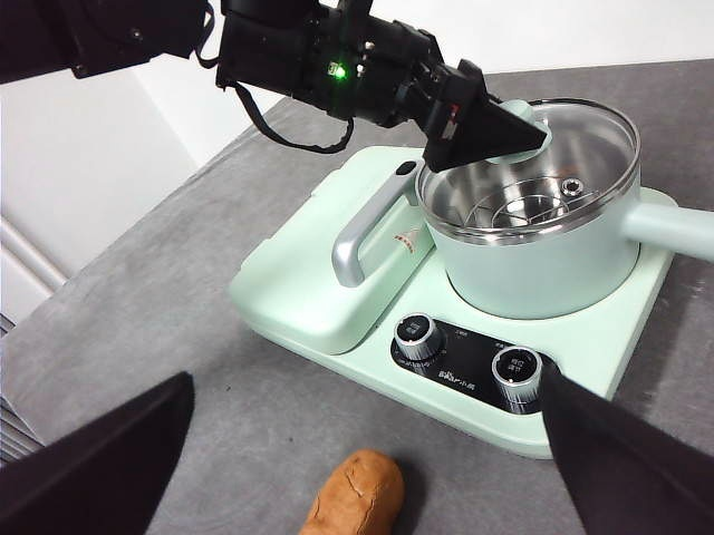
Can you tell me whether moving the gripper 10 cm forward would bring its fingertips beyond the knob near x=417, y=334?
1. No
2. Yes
1
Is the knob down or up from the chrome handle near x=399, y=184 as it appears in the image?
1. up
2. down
2
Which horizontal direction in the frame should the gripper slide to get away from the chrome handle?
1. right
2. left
2
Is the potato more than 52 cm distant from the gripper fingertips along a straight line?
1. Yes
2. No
2
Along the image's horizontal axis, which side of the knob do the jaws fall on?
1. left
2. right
1
